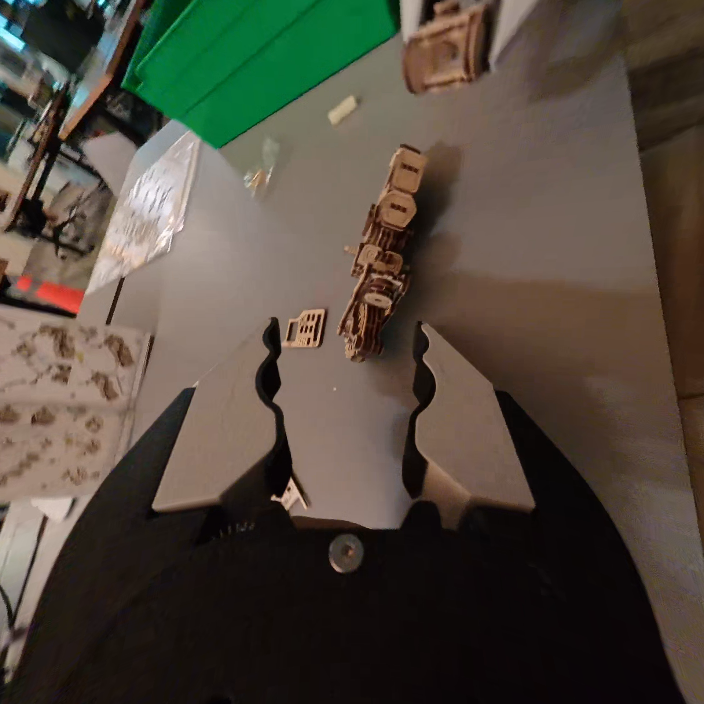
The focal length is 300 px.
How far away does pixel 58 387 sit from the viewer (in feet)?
0.98

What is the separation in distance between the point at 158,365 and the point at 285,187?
0.765ft

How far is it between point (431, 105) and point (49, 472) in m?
0.45

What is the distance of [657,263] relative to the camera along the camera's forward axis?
18.1 centimetres

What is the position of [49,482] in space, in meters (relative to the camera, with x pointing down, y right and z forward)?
(0.121, -0.280, 0.273)

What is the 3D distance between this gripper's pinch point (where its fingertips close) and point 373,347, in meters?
0.02

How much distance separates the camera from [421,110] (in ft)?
0.71

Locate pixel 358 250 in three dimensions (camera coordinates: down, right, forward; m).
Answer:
(-0.059, 0.004, 0.172)

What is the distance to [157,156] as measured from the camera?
531 mm

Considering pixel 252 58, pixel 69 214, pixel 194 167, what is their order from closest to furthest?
pixel 252 58, pixel 194 167, pixel 69 214

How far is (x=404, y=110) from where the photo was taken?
8.85 inches

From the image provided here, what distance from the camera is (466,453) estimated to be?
0.07 meters

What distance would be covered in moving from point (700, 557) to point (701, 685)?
0.04 metres

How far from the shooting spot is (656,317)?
118 millimetres

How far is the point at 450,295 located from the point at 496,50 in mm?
99

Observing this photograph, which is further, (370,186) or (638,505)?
(370,186)

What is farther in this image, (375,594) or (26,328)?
(26,328)

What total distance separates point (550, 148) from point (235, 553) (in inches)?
8.61

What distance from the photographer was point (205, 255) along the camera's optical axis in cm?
33.6

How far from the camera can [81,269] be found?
3.38m

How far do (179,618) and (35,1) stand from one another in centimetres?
390.8

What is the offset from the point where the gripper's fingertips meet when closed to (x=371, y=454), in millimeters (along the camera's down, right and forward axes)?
(72, 11, 15)

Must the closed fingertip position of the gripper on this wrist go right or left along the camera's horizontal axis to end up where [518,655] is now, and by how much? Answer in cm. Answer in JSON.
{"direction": "right", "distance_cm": 2.3}

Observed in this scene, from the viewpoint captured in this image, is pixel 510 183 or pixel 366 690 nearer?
pixel 366 690

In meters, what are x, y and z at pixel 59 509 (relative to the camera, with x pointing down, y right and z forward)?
(0.191, -0.355, 0.359)

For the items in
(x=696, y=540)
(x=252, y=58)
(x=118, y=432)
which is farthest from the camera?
(x=118, y=432)

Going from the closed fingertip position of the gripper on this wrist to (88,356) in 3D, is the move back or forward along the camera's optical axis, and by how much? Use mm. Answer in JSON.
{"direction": "forward", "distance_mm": 162}
